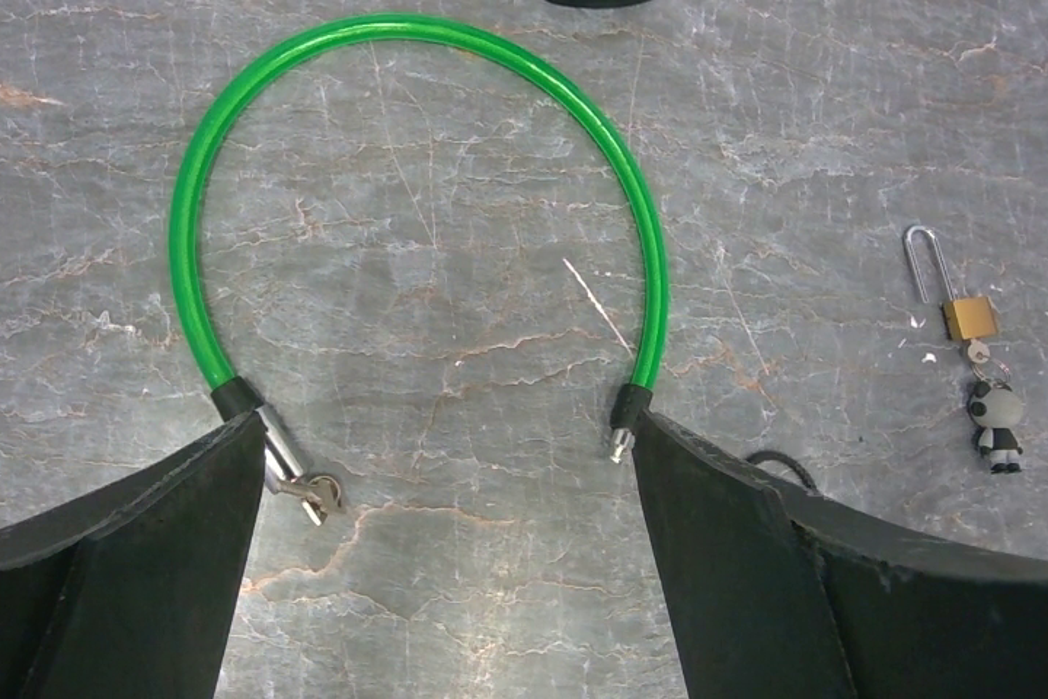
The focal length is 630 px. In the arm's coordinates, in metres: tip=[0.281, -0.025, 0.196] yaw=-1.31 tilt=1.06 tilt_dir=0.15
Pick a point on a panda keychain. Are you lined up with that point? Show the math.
Panda keychain: pixel (996, 407)
Going straight down, the gripper lands at: (386, 447)
Gap right in the image ≈ 0.379 m
Gap up in the image ≈ 0.025 m
Image right, in the arm's axes = (cos(yaw), sin(yaw)) = (cos(-1.31), sin(-1.31)) = (0.258, -0.966)
Image up, in the arm's axes = (-sin(yaw), cos(yaw)) = (0.966, 0.258)
Move = gap right × image right + gap up × image up = 0.379 × (0.258, -0.966) + 0.025 × (0.966, 0.258) = (0.122, -0.360) m
Target = tip + move = (0.281, -0.025) + (0.122, -0.360) = (0.403, -0.385) m
Distance to move = √(0.122² + (-0.360)²) = 0.380 m
Lined up (within 0.02 m)? 0.380 ≥ 0.02, so no
